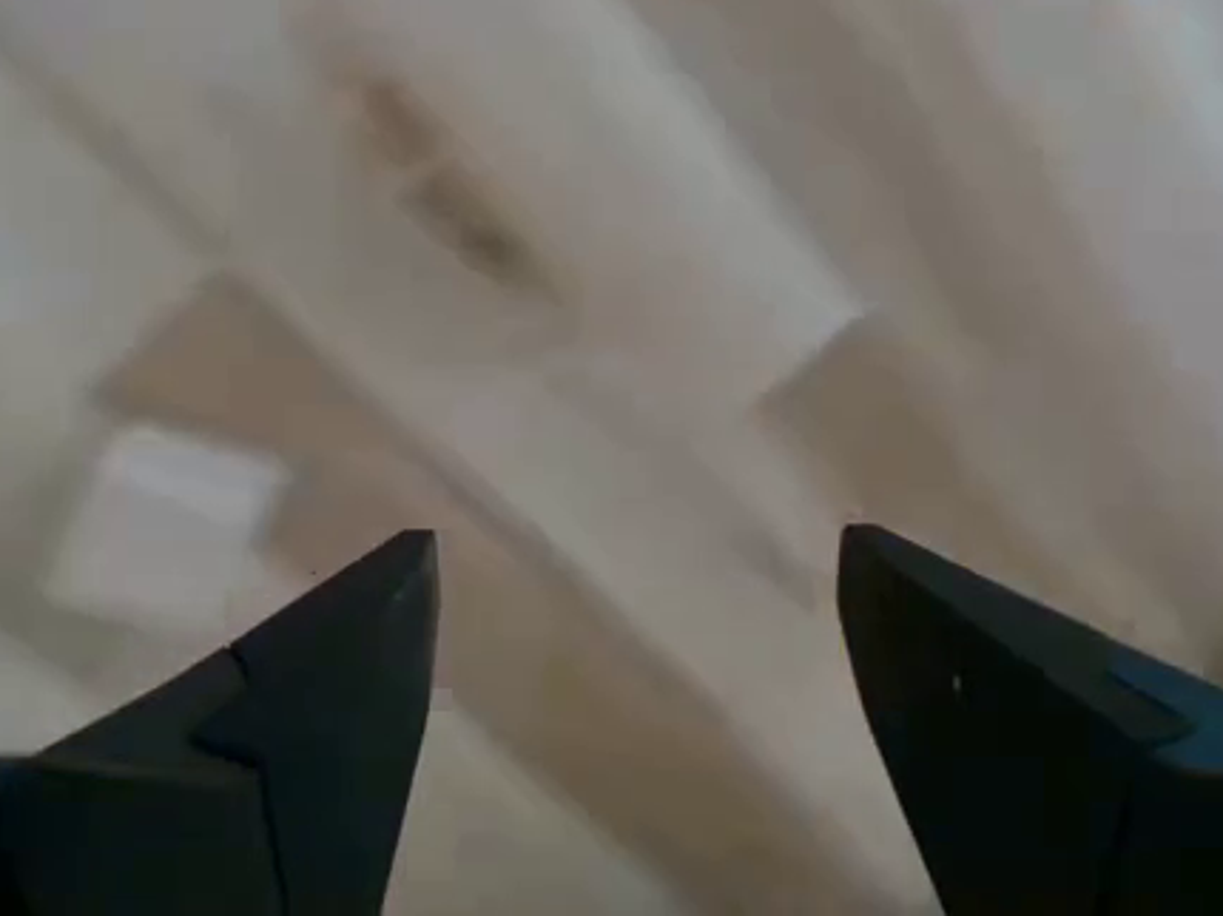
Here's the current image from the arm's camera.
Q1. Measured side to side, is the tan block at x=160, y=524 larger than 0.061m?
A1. no

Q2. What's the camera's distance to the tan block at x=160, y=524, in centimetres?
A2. 19.2cm or so.

